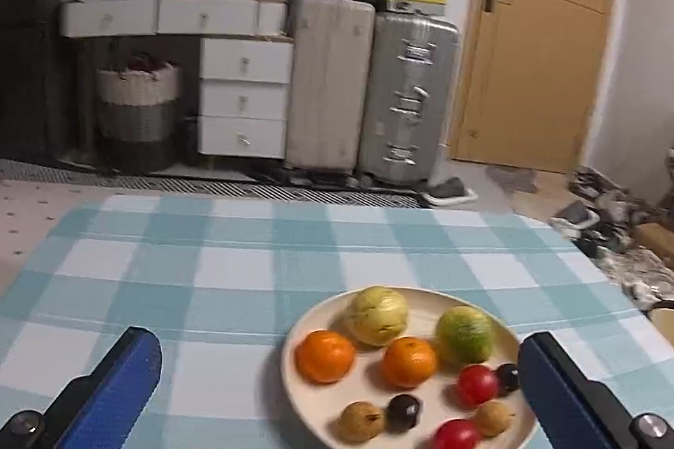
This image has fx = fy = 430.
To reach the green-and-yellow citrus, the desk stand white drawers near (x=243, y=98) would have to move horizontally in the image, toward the right.
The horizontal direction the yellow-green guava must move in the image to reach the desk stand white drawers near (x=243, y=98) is left.
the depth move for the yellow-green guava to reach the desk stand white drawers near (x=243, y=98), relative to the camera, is farther
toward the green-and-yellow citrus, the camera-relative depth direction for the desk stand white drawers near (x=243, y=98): closer
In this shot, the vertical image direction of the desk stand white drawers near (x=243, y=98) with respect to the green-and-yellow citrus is up.
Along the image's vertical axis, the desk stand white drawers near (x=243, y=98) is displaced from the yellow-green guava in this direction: up.
